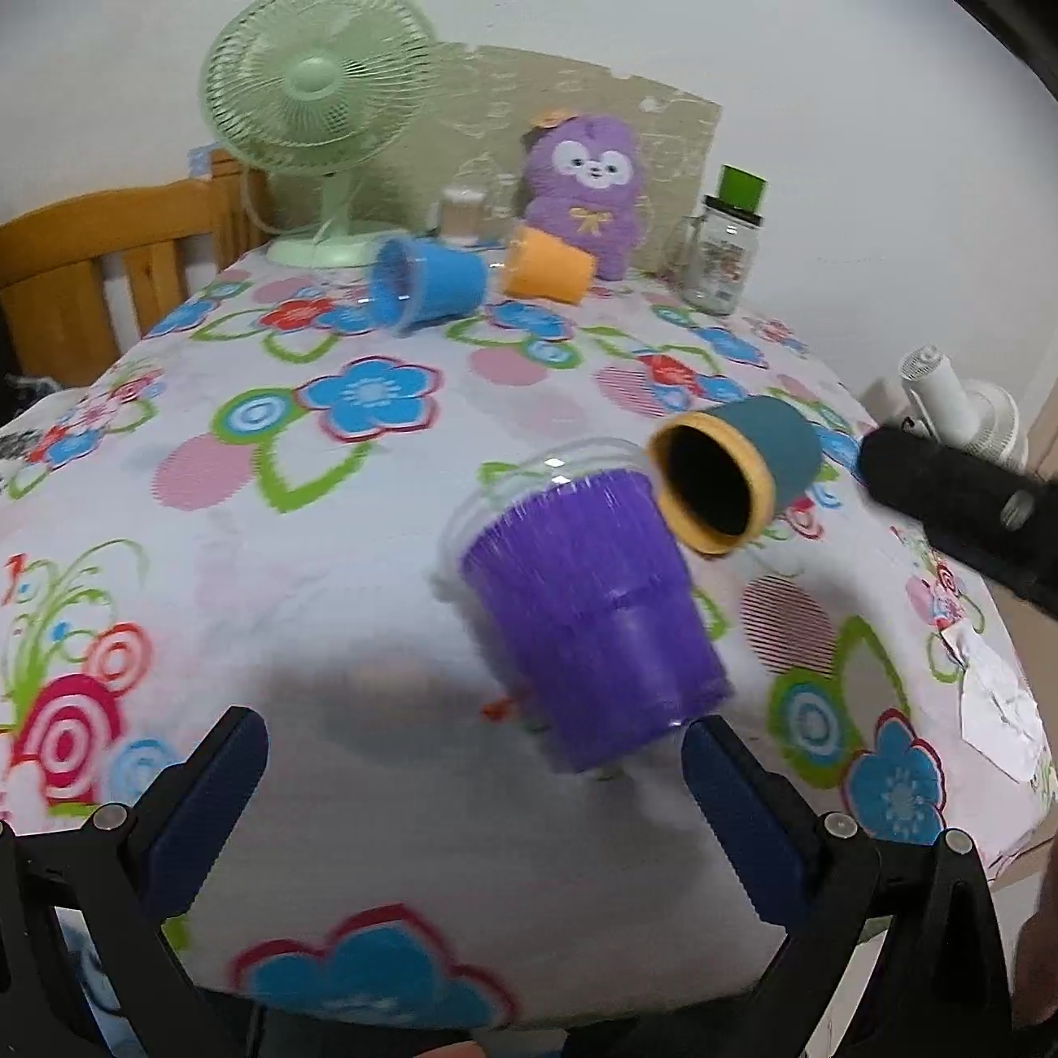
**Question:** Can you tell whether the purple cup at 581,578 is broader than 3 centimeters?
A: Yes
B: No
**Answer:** A: Yes

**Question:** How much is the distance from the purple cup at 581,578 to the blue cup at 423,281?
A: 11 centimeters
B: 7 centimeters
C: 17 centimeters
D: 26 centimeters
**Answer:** D: 26 centimeters

